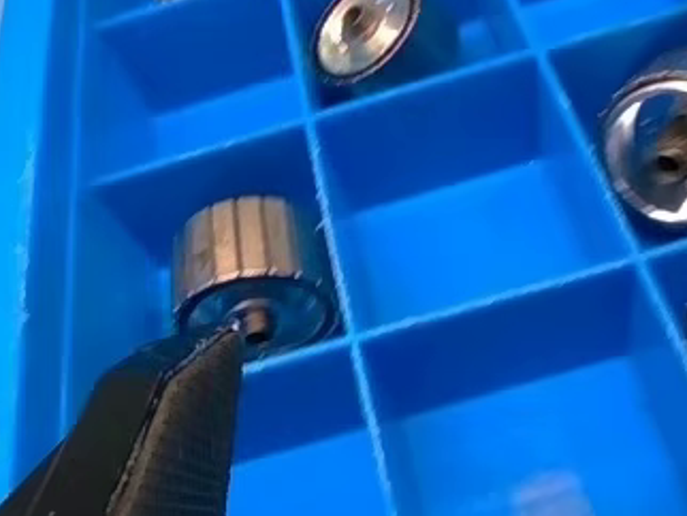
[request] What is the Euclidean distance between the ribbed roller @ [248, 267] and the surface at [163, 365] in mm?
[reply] 78 millimeters
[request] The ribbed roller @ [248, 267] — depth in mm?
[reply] 163 millimeters
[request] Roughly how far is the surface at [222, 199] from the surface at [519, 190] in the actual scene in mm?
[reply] 70 millimeters
